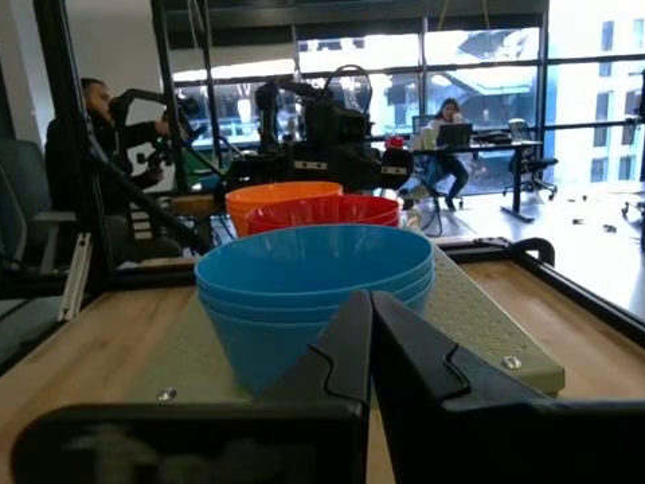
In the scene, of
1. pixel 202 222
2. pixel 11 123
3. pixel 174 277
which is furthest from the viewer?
pixel 11 123

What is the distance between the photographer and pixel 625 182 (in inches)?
193.40

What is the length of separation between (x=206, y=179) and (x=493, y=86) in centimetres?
404.1

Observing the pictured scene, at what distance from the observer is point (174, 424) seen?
0.116 feet

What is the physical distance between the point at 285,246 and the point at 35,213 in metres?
2.336

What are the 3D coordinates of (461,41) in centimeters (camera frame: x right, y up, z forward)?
(154.5, 222.9, 478.5)

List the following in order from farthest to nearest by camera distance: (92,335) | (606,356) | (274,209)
(92,335)
(606,356)
(274,209)

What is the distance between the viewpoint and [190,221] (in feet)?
5.989

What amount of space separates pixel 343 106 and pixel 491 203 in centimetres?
484.6

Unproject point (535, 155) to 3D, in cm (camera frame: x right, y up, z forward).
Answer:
(250.8, 102.0, 505.7)

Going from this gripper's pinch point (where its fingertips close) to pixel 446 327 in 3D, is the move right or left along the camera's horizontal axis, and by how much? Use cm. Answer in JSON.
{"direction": "right", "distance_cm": 6.0}

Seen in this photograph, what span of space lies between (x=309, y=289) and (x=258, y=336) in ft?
0.287

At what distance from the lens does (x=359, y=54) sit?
4.853 meters

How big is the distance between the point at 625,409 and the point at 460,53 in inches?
214.40

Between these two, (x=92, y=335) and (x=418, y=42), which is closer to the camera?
(x=92, y=335)

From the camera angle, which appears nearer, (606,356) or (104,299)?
(606,356)

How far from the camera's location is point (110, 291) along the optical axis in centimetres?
77.2

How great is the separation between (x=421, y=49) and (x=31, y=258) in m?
4.301

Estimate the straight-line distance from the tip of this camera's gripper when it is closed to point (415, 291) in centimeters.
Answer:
8.7

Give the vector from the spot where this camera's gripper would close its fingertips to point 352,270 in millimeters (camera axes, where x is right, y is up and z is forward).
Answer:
(5, 0, 163)

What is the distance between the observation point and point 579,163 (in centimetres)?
501.8

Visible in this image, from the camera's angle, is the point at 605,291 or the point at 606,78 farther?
the point at 606,78

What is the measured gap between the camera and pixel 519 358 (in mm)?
218

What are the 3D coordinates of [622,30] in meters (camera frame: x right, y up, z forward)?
(3.307, 2.328, 4.661)

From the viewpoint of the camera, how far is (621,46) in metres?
4.708

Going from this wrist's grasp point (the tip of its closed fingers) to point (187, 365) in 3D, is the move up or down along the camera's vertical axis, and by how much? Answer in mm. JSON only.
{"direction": "down", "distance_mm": 49}

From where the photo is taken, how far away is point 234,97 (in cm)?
492.9
